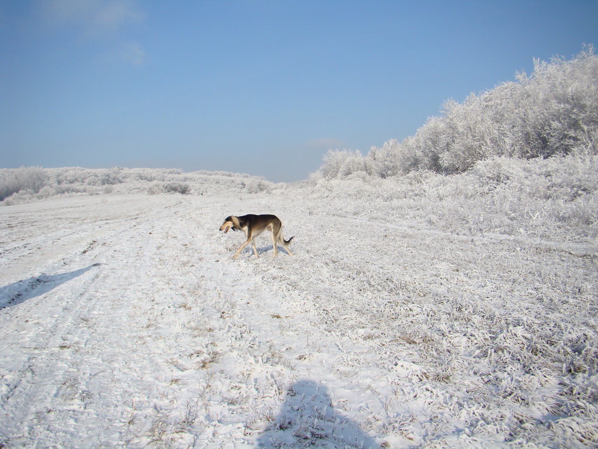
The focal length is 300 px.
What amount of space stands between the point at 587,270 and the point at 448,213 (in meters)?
6.33

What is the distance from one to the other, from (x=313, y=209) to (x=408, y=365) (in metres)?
15.4

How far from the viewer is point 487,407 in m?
2.76

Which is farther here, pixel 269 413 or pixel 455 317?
pixel 455 317

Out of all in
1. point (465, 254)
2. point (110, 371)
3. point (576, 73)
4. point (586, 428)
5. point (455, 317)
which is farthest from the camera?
point (576, 73)

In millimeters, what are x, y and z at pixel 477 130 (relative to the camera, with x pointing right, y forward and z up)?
(12471, 21219, 6530)

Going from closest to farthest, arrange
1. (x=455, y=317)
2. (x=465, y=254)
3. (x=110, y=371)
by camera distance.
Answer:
(x=110, y=371) → (x=455, y=317) → (x=465, y=254)

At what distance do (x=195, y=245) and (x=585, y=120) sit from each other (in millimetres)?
19659

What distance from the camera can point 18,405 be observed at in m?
2.94

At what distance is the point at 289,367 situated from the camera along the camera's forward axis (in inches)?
137

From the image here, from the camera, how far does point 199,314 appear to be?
16.1 ft

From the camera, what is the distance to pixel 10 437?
256 centimetres

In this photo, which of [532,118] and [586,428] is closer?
[586,428]

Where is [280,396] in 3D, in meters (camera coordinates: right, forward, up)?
(-0.19, 3.04, -1.71)

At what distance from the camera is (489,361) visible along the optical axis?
342 centimetres

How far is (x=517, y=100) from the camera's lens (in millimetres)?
20781

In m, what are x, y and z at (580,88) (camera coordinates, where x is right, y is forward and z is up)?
(14.56, 15.77, 7.03)

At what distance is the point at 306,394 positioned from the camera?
3.06 meters

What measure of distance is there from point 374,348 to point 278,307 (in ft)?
6.17

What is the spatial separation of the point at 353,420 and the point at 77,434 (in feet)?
7.82

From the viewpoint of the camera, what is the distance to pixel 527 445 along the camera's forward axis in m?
2.33

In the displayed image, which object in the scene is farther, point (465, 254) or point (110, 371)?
point (465, 254)

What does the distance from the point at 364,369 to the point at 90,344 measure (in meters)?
3.59
